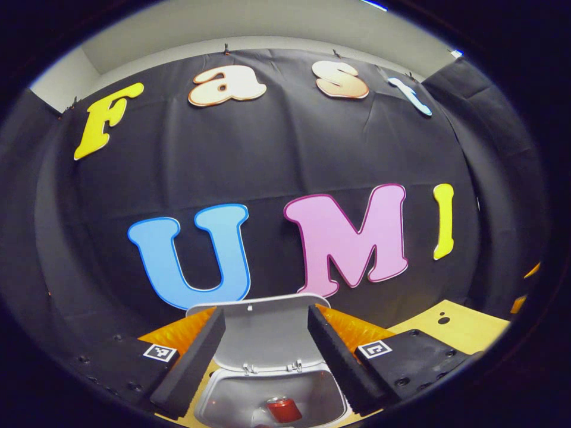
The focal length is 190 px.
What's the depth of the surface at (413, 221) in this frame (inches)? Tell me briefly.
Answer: The range from the camera to the surface at (413, 221) is 19.5 inches.
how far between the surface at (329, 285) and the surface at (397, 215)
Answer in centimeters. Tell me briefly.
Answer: Taking depth into account, the surface at (329, 285) and the surface at (397, 215) are 29.5 centimeters apart.
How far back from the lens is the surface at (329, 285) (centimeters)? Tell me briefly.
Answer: The camera sees the surface at (329, 285) at a depth of 46.8 centimeters.
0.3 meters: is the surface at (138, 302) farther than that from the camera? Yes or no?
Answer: Yes.
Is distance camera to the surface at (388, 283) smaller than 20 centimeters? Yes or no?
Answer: No.
